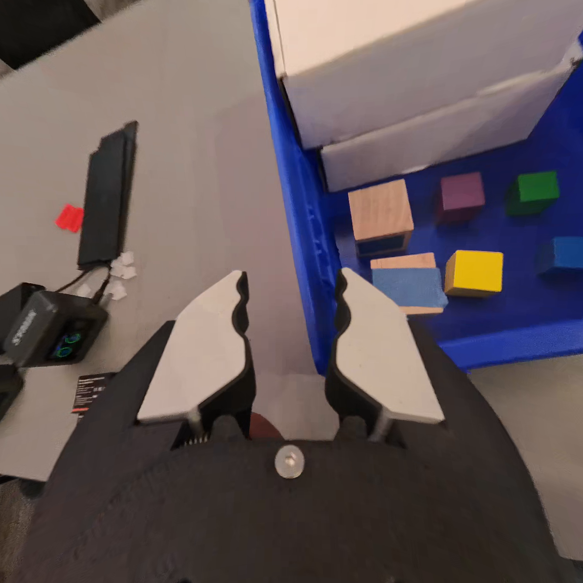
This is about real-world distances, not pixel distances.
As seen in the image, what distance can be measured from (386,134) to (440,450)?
0.615ft

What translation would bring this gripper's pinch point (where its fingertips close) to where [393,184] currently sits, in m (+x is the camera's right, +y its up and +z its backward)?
(0.072, 0.065, -0.030)

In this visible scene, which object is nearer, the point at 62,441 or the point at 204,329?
the point at 204,329

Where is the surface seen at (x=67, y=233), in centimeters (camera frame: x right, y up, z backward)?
(-33.3, 8.5, -36.3)

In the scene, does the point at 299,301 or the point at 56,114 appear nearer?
the point at 299,301

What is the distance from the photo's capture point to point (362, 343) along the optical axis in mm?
81

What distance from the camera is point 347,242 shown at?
0.213 metres

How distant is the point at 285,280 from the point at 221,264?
7.4 cm

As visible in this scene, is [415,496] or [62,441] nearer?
[415,496]

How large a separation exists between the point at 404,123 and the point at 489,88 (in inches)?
1.89

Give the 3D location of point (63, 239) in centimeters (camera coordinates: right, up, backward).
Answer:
(-33.9, 7.7, -36.4)

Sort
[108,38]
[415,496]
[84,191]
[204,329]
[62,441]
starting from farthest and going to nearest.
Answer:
[108,38] → [84,191] → [62,441] → [204,329] → [415,496]

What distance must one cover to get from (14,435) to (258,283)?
378 mm

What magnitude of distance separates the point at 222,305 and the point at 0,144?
0.732 metres

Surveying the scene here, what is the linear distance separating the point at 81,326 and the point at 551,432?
42.4 centimetres

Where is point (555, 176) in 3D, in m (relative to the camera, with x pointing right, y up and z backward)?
(0.175, 0.076, -0.162)

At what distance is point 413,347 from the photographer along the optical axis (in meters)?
0.079

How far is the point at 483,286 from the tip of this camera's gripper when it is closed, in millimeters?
123

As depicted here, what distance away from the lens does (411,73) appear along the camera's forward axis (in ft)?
0.441

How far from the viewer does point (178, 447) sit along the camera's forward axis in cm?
5.6

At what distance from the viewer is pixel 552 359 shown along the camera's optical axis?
0.158m

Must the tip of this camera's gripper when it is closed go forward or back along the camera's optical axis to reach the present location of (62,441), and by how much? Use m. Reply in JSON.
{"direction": "forward", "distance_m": 0.142}

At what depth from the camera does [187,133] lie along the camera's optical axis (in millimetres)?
313

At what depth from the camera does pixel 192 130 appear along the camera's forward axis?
31.2 centimetres

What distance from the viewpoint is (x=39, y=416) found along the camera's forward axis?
30.5 centimetres

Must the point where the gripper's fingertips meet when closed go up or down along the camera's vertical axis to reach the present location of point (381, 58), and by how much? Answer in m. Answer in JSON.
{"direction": "up", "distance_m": 0.109}

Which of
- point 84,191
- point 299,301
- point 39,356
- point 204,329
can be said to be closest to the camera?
point 204,329
